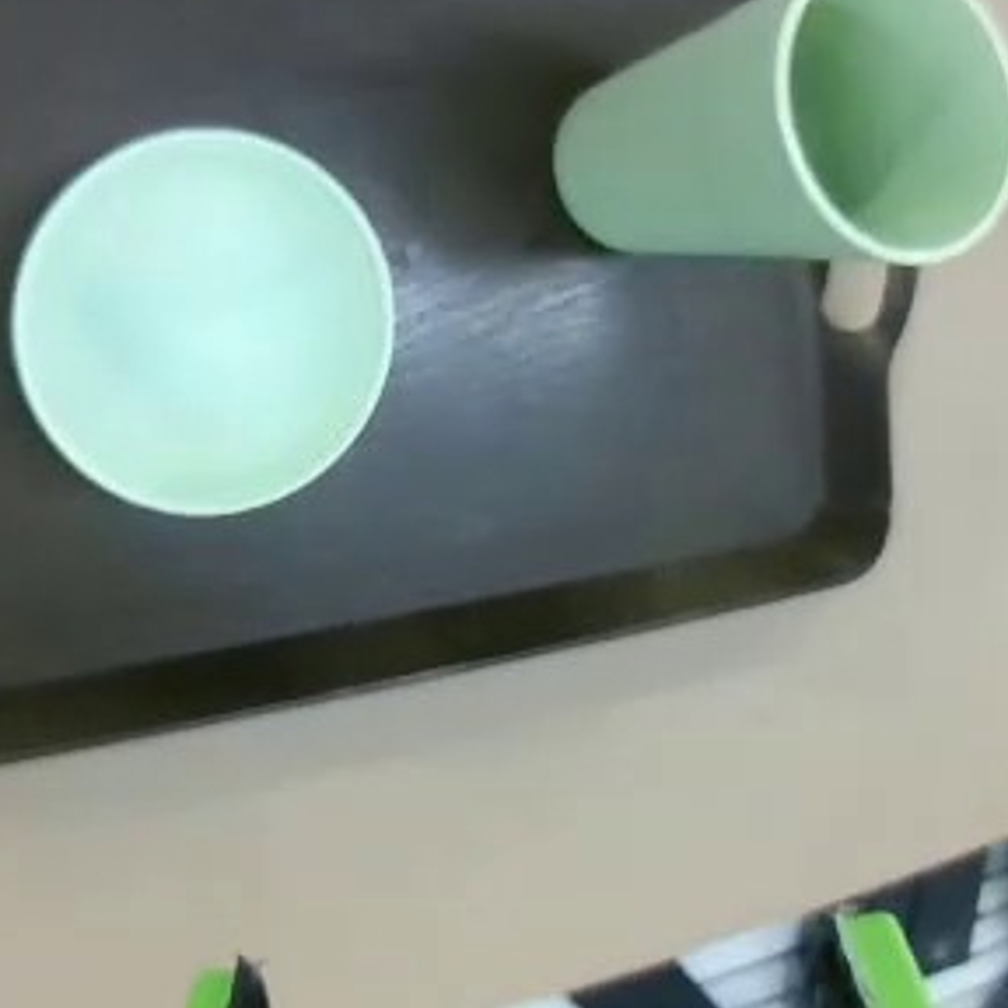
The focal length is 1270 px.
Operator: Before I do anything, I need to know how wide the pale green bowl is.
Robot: About 4.7 inches.
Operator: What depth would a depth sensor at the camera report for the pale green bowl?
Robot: About 15.5 inches from the camera.
